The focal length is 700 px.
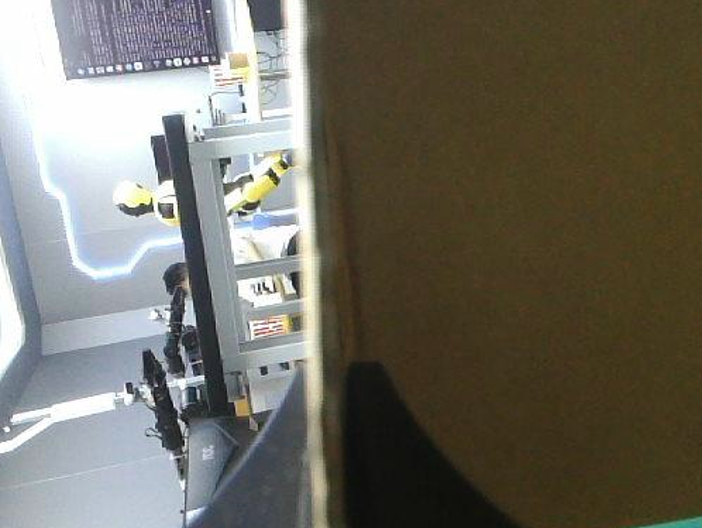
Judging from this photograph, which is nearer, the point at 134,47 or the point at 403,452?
the point at 403,452

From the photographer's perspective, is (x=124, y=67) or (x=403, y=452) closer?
(x=403, y=452)

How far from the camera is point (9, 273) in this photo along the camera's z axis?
4.27m

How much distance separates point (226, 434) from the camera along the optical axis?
4.999 ft

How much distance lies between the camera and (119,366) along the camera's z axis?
4511 millimetres

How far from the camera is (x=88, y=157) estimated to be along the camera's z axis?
4.30 m

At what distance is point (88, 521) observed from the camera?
339.1cm

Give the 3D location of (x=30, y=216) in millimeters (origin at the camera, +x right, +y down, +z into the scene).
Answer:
(-2036, -301, 4394)

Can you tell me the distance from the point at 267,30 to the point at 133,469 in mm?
2368

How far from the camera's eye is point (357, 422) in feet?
0.32

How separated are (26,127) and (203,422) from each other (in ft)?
10.87

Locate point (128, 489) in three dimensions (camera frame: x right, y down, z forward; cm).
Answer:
(-112.1, 113.4, 357.1)

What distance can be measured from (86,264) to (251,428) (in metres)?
3.39

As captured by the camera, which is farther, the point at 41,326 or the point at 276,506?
the point at 41,326

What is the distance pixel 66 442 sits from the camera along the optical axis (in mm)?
3893

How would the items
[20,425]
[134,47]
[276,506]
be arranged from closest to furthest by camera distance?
[276,506], [20,425], [134,47]

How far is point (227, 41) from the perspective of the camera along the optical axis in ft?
13.61

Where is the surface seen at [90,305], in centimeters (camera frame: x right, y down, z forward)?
(-174.3, 27.8, 466.5)

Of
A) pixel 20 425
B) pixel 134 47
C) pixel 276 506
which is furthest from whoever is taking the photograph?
pixel 134 47

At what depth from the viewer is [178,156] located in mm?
1409

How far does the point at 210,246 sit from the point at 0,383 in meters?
3.23

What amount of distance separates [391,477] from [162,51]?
4.40 m

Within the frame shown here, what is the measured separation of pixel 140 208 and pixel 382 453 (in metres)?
2.90
